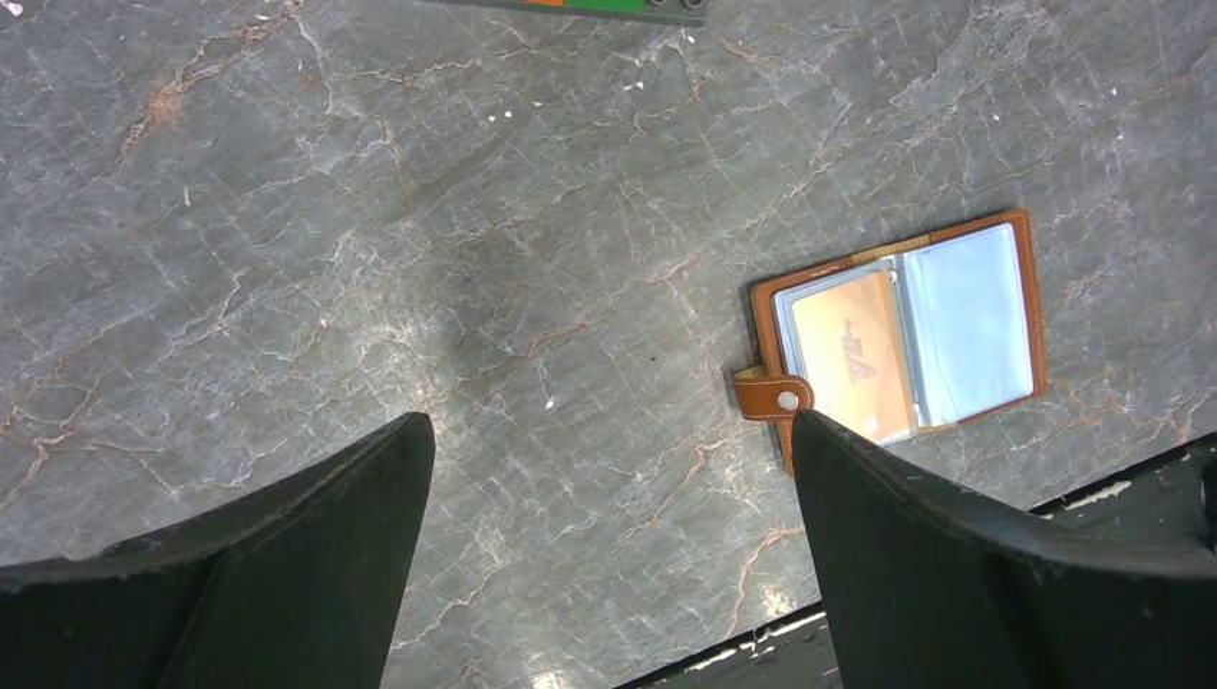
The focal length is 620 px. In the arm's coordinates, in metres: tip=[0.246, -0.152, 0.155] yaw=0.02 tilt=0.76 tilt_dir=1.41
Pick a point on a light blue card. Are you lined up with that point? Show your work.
Light blue card: pixel (973, 319)
Going straight down, the gripper lands at: (559, 345)
Gap right in the image ≈ 0.215 m
Gap up in the image ≈ 0.010 m
Image right, in the arm's axes = (cos(yaw), sin(yaw)) = (cos(0.02), sin(0.02)) = (1.000, 0.020)
Image up, in the arm's axes = (-sin(yaw), cos(yaw)) = (-0.020, 1.000)
Move = gap right · image right + gap up · image up = 0.215 · (1.000, 0.020) + 0.010 · (-0.020, 1.000) = (0.215, 0.014) m
Target = tip + move = (0.246, -0.152) + (0.215, 0.014) = (0.461, -0.138) m
Length of the move = √(0.215² + 0.014²) = 0.215 m
Lined up (within 0.02 m)? 0.215 ≥ 0.02, so no
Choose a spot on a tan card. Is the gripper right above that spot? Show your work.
Tan card: pixel (850, 352)
Going straight down, the gripper lands at: (559, 345)
Gap right in the image ≈ 0.144 m
Gap up in the image ≈ -0.006 m
Image right, in the arm's axes = (cos(yaw), sin(yaw)) = (cos(0.02), sin(0.02)) = (1.000, 0.020)
Image up, in the arm's axes = (-sin(yaw), cos(yaw)) = (-0.020, 1.000)
Move = gap right · image right + gap up · image up = 0.144 · (1.000, 0.020) + (-0.006) · (-0.020, 1.000) = (0.144, -0.003) m
Target = tip + move = (0.246, -0.152) + (0.144, -0.003) = (0.390, -0.155) m
Length of the move = √(0.144² + (-0.003)²) = 0.144 m
Lined up (within 0.02 m)? 0.144 ≥ 0.02, so no
